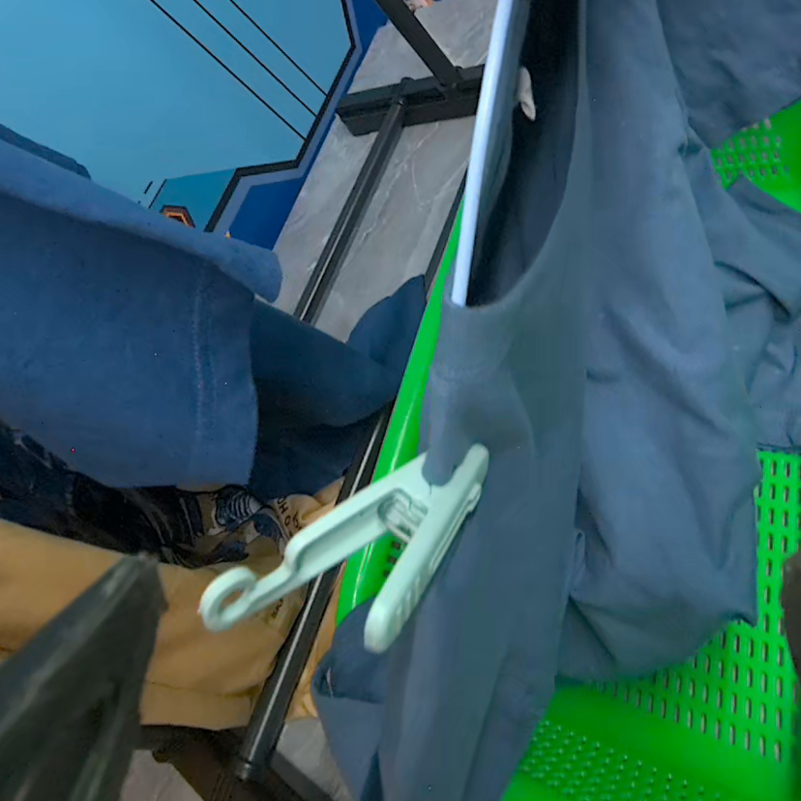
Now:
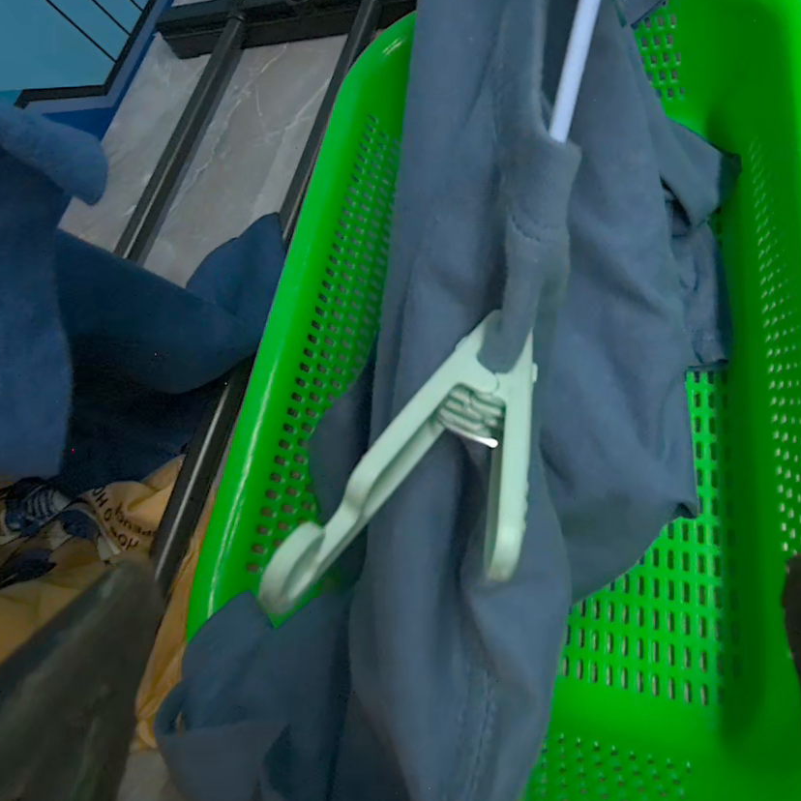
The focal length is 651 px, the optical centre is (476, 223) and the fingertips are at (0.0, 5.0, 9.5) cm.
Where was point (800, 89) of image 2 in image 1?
out of view
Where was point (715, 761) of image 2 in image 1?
out of view
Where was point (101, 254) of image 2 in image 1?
[284, 316]
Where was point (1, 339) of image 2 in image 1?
[215, 388]
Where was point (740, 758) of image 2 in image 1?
out of view
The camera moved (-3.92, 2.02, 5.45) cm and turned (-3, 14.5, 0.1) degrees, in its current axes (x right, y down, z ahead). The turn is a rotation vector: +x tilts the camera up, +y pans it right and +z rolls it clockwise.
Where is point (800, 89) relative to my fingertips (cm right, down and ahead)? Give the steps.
In image 1: out of view, so can't triangulate
Depth ≈ 28.7 cm
Right of the camera ≈ 14.3 cm
Down from the camera ≈ -5.6 cm
Offset = (right, down, depth) - fingertips = (14.3, -5.6, 28.7) - (0.0, 5.0, 9.5) = (14.3, -10.6, 19.2) cm
Is that point where the fingertips would close? no
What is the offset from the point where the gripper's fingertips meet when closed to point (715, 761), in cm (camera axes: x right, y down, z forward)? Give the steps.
In image 1: out of view, so can't triangulate
Depth ≈ 25.0 cm
Right of the camera ≈ 9.2 cm
Down from the camera ≈ 19.4 cm
Offset = (right, down, depth) - fingertips = (9.2, 19.4, 25.0) - (0.0, 5.0, 9.5) = (9.2, 14.4, 15.5) cm
Is that point where the fingertips would close? no
